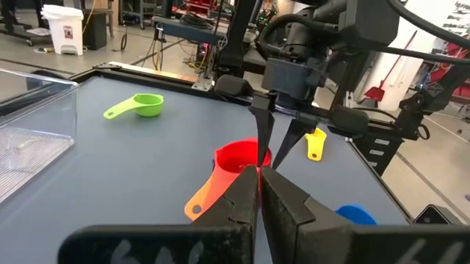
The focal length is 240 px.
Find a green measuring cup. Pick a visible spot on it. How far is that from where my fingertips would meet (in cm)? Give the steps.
Where the fingertips would meet: pixel (259, 176), depth ≈ 11.0 cm
Green measuring cup: pixel (138, 105), depth ≈ 49.6 cm
Forward = object depth - fingertip depth = 49.6 - 11.0 = 38.6 cm
Right of the fingertips ≈ -21.6 cm
Down from the fingertips ≈ -7.9 cm
Distance = √(forward² + right² + down²) = √(38.6² + (-21.6)² + (-7.9)²) = 44.9 cm
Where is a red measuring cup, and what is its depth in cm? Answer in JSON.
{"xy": [239, 157], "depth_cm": 34.5}
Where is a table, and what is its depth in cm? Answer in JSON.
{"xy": [139, 161], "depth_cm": 39.0}
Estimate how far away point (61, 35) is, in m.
3.278
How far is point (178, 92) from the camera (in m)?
0.687
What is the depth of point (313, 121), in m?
0.295
